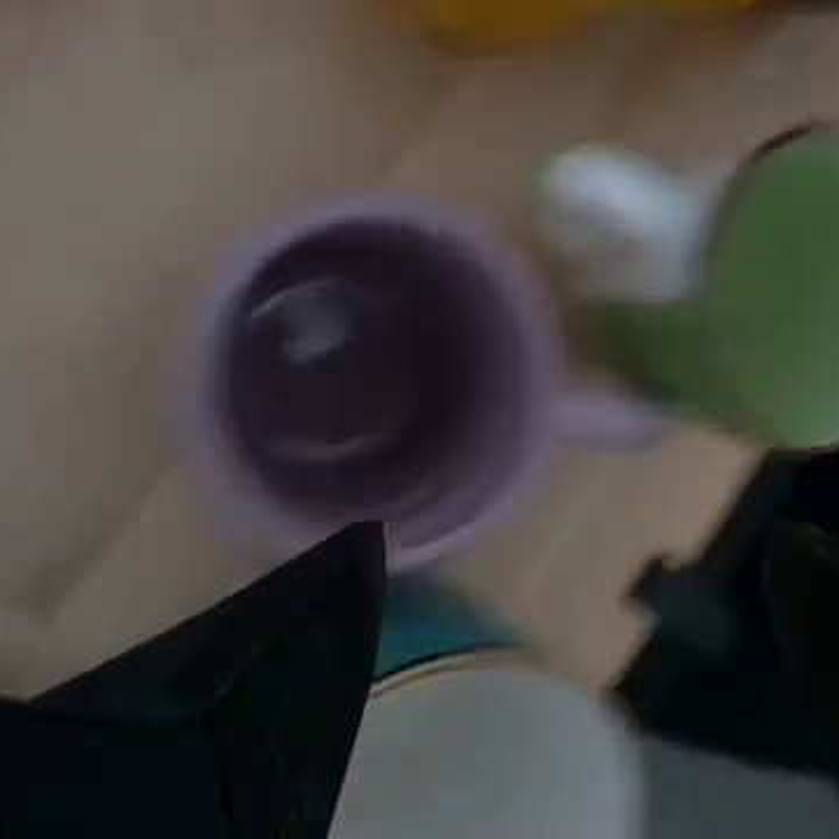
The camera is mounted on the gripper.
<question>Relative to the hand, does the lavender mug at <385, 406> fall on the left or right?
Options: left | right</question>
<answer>left</answer>
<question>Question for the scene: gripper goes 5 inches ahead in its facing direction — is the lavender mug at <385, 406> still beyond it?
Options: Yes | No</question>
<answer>No</answer>
